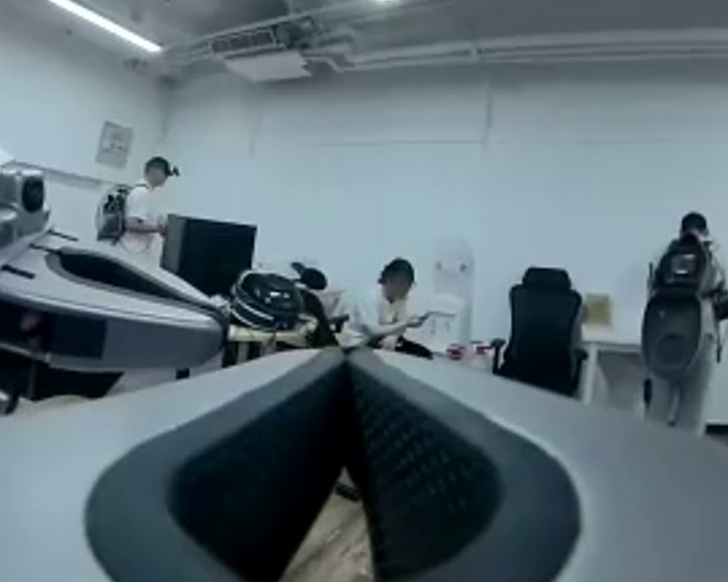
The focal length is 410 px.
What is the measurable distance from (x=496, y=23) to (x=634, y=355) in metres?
2.98

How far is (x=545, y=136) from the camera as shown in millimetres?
2928

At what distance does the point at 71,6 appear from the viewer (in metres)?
2.42

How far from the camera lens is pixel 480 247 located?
321.6 centimetres

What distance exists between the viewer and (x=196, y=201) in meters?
4.64

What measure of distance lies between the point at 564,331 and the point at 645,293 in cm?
65.4

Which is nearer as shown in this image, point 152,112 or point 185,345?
point 185,345

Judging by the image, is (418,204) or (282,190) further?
(282,190)

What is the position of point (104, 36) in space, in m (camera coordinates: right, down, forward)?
(-3.140, -2.807, 3.664)

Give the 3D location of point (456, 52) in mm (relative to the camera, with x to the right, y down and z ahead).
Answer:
(718, -1733, 2659)

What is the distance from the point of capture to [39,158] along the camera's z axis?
12.418 ft

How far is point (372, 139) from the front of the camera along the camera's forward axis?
3.59m

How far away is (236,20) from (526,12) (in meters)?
3.00

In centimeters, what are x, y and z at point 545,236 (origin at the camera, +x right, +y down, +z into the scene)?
(137.9, -35.9, 299.8)

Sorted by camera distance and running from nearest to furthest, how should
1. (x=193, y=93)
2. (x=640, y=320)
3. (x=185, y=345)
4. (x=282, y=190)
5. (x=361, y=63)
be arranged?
(x=185, y=345)
(x=640, y=320)
(x=361, y=63)
(x=282, y=190)
(x=193, y=93)

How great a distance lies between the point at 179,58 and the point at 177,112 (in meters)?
1.06

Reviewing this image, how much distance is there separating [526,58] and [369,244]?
202.1 cm

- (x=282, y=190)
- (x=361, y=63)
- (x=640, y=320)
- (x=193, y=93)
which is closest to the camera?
(x=640, y=320)

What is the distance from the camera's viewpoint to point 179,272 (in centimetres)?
203.6

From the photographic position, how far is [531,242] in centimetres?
304.4

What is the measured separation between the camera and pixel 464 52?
264.3cm

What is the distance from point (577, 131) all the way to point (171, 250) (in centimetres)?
297.7

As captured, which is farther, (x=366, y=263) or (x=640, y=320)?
(x=366, y=263)
